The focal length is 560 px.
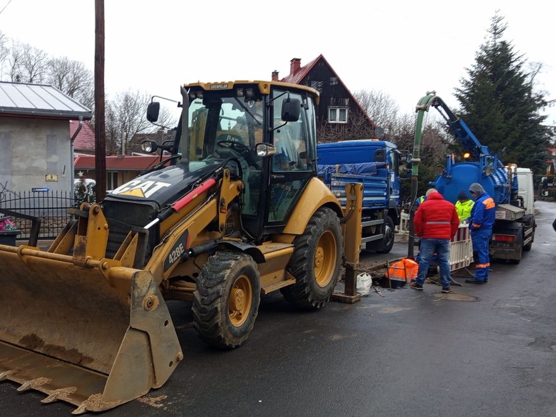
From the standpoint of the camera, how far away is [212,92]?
6.93 meters

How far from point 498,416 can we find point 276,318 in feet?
10.6

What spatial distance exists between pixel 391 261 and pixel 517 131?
62.6 feet

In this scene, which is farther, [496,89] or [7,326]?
[496,89]

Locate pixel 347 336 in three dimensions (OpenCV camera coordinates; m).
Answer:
(0.82, 1.53, 6.71)

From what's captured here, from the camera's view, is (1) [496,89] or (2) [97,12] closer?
(2) [97,12]

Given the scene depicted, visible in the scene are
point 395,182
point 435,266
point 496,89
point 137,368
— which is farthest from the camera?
point 496,89

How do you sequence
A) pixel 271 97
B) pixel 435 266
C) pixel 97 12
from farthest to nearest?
pixel 435 266
pixel 97 12
pixel 271 97

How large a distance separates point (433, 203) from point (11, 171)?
11842 millimetres

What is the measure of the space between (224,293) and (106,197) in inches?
67.2

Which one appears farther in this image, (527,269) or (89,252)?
(527,269)

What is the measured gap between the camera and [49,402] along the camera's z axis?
13.8 ft

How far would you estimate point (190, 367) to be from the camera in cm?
529

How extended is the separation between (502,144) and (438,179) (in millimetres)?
14762

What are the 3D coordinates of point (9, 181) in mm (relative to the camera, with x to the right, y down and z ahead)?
(-7730, -796, 15429)

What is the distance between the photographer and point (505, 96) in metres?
27.8

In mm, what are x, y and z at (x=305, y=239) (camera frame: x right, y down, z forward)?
(344, 397, 7257)

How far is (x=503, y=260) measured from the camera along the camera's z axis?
13752 millimetres

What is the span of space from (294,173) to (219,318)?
2.64 metres

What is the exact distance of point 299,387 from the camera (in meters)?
5.02

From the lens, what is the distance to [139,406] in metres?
4.34

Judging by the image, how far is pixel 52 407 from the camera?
4.21m

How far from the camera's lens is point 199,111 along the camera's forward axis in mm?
6999
